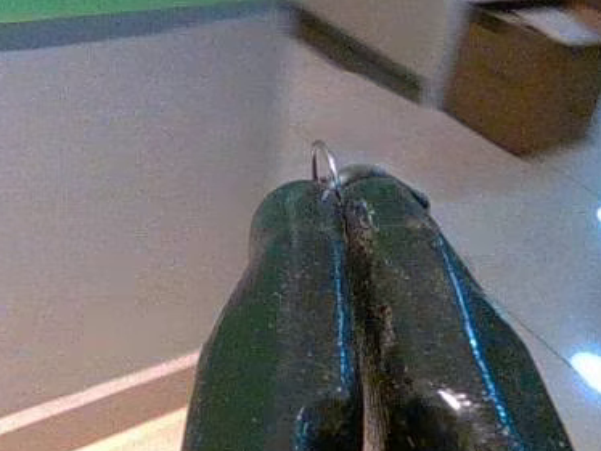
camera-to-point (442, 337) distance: 63 mm
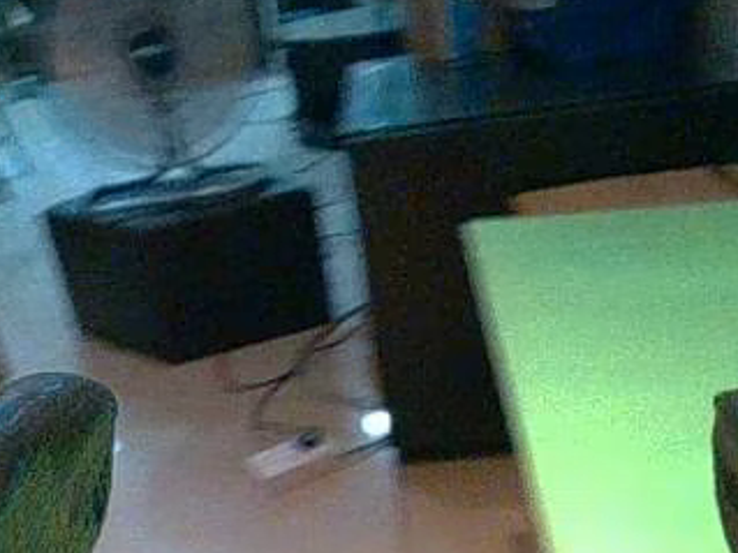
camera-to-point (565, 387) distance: 593 mm
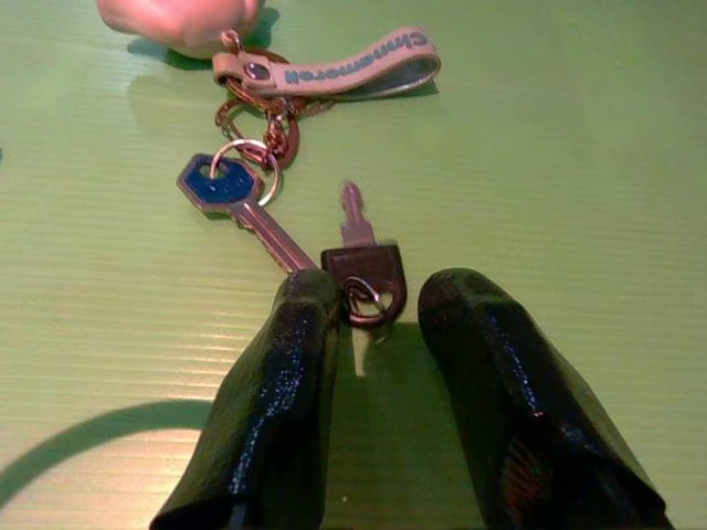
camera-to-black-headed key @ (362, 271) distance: 112 mm
